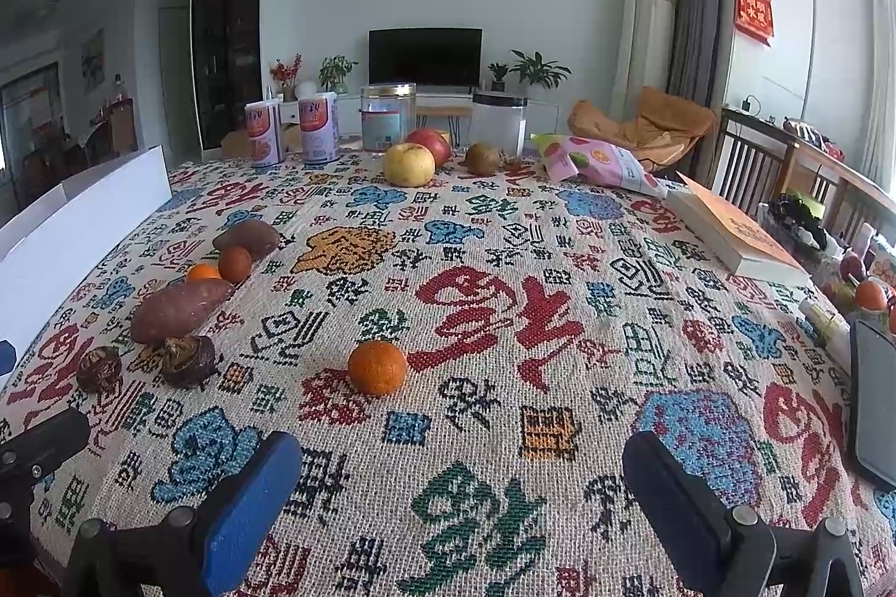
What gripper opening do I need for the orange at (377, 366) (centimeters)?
Approximately 3.2 centimeters.
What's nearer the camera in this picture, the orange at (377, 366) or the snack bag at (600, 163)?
The orange is in front.
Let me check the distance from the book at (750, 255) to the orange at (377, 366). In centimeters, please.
My estimate is 40.0 centimeters.
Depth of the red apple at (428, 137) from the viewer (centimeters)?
Approximately 48.3 centimeters.
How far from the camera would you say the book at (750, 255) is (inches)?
I'd say 12.8 inches.
